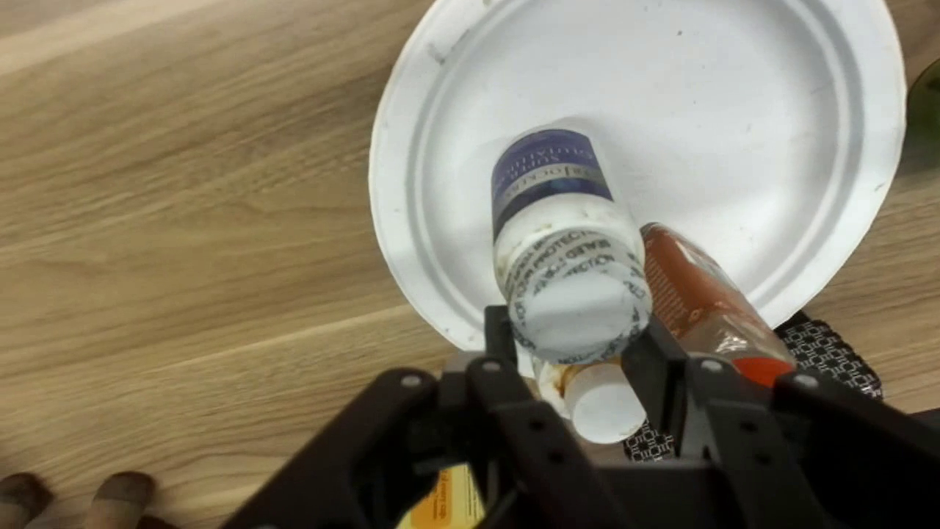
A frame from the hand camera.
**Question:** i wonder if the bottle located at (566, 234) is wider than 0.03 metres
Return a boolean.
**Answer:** True

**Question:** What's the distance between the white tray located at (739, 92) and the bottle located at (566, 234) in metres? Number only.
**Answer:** 0.123

